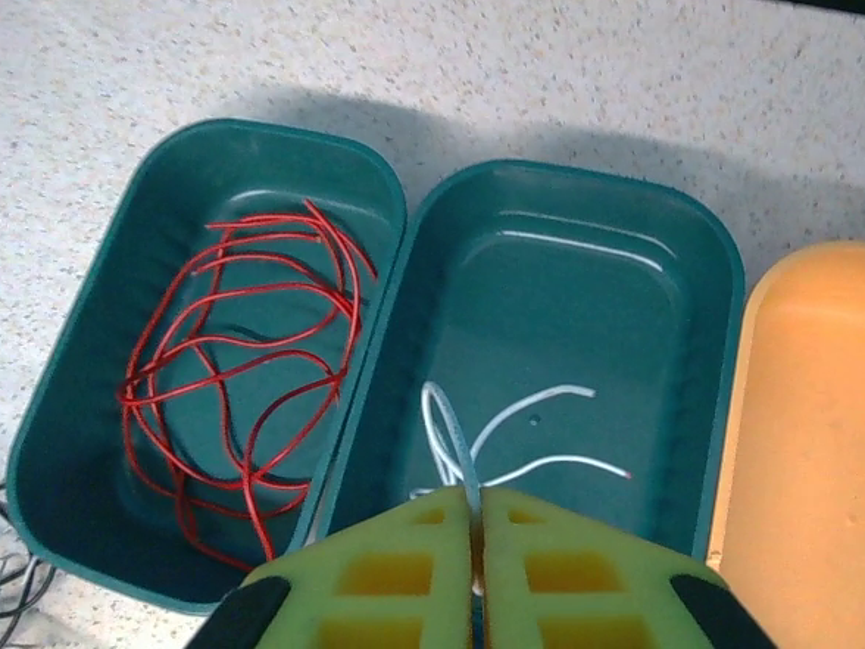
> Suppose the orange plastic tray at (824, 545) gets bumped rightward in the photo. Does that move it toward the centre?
No.
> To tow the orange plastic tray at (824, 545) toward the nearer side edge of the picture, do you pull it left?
No.
